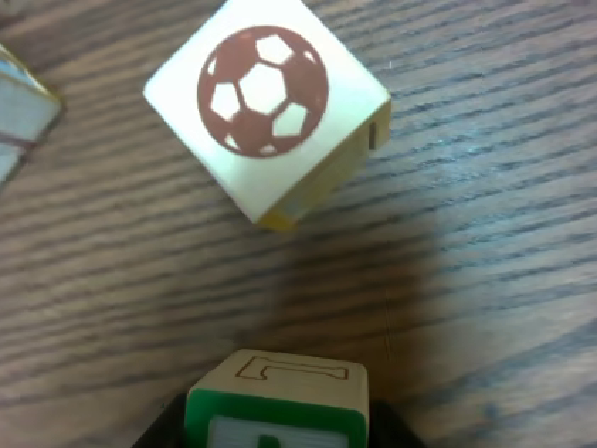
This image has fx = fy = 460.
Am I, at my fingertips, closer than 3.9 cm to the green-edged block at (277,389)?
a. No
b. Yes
b

